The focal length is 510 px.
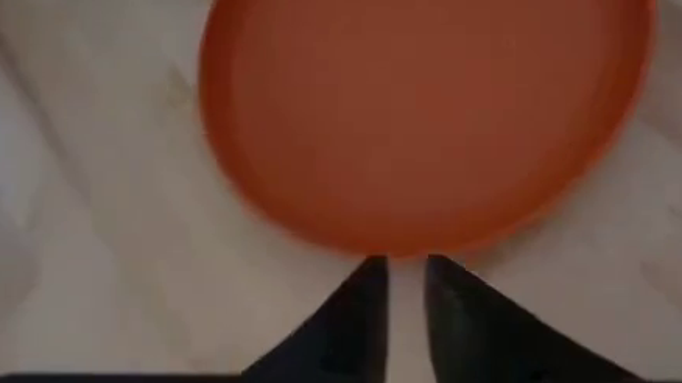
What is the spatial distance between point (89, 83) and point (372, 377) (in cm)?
29.2

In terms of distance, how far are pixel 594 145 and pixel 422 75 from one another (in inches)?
3.07

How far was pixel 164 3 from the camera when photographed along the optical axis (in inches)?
11.59

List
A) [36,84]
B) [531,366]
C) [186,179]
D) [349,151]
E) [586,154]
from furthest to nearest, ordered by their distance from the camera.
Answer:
[36,84]
[186,179]
[349,151]
[586,154]
[531,366]

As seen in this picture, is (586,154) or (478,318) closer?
(478,318)

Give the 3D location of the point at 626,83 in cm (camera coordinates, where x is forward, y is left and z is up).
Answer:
(16.8, -9.9, 3.8)

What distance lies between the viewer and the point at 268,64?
24.2 centimetres

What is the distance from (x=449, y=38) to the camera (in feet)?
0.704

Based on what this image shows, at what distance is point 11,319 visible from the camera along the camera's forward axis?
0.274 metres

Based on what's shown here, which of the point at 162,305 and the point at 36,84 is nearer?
the point at 162,305

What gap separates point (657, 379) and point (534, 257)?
0.058 m

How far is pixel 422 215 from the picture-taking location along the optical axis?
194mm

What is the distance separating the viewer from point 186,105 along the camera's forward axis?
27.0cm

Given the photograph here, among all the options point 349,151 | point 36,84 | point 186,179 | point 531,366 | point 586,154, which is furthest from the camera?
point 36,84

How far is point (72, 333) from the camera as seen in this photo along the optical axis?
25.6cm

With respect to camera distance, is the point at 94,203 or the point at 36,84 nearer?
the point at 94,203

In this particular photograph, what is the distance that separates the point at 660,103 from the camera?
187 millimetres

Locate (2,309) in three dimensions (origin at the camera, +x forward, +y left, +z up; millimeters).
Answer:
(281, 183, -64)

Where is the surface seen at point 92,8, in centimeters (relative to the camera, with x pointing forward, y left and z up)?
(31.5, 15.1, 11.1)

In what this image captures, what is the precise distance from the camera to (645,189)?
0.598 feet

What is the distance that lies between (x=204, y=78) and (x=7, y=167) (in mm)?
156

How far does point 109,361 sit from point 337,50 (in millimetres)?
183

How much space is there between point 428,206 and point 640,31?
0.319ft
